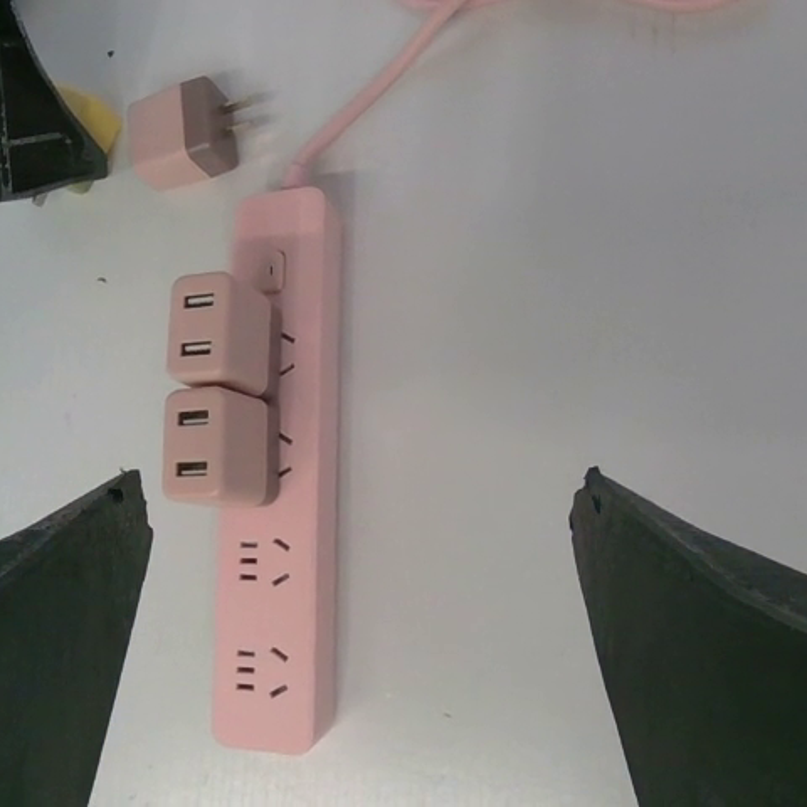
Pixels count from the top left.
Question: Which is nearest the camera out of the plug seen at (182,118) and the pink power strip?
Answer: The pink power strip.

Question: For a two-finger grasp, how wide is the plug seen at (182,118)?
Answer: 0.052 m.

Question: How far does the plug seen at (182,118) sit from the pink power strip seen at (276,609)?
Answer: 0.227 m.

